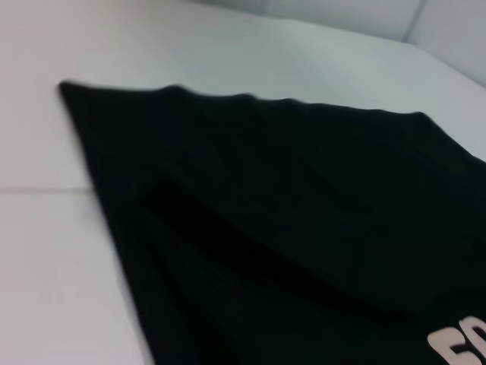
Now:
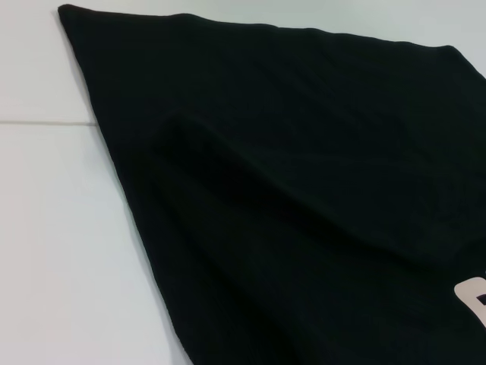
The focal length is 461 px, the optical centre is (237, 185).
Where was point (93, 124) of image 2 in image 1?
[90, 189]
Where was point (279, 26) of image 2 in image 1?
[259, 99]
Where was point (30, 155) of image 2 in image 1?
[30, 217]
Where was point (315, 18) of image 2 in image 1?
[294, 90]
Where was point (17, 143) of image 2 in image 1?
[18, 206]
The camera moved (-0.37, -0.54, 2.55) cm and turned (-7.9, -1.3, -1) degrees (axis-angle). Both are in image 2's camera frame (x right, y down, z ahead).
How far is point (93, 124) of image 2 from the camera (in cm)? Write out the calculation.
In image 1: (90, 189)
Lens distortion: small
With the camera's turn undone = (90, 189) rotated by (7.9, 1.3, 1) degrees = (101, 123)
Parallax in x = 101 − 93 = 8 px, too small to triangulate
Estimated depth ≈ 31.8 cm
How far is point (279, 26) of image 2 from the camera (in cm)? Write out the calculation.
In image 1: (259, 99)
Lens distortion: small
With the camera's turn undone = (259, 99) rotated by (7.9, 1.3, 1) degrees = (273, 31)
Parallax in x = 273 − 279 = -6 px, too small to triangulate
Estimated depth ≈ 53.1 cm
